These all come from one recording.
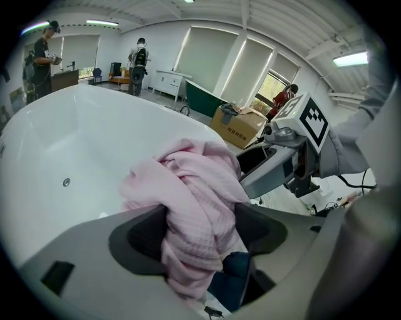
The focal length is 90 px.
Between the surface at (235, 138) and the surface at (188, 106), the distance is 1.63 m.
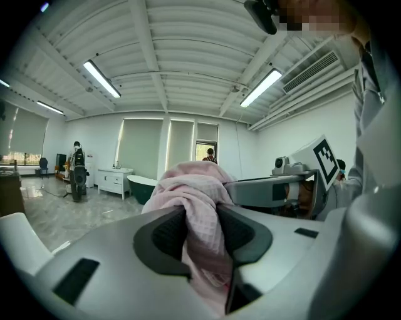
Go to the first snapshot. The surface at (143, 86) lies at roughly 2.67 m from the camera.
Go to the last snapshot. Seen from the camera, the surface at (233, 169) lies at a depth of 3.07 m.
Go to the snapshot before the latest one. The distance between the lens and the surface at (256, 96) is 2.25 m.
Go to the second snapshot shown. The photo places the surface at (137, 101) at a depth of 2.35 m.
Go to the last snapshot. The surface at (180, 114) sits 2.92 m from the camera.
